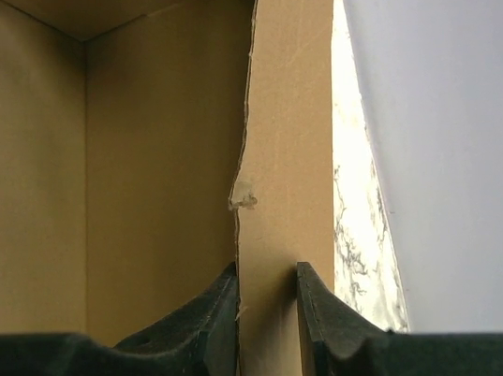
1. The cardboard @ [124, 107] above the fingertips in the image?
yes
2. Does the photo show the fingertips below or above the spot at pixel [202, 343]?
above
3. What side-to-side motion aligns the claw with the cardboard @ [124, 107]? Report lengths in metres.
0.094 left
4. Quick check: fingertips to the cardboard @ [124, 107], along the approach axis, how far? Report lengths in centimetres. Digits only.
11.9
